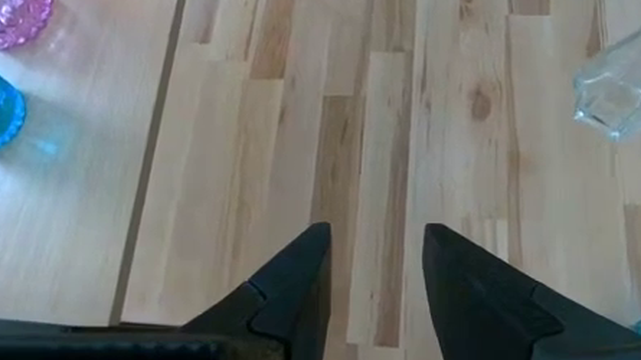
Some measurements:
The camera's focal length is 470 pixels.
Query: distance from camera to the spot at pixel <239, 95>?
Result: 0.490 m
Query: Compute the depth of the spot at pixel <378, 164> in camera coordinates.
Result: 0.438 m
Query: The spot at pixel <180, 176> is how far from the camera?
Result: 0.478 m
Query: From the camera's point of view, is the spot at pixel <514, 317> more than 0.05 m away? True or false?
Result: true
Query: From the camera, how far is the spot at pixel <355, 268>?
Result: 0.415 m
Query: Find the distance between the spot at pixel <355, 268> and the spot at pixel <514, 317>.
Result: 0.356 m
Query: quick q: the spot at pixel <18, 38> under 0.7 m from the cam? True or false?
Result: true
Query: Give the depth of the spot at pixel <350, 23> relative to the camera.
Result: 0.489 m
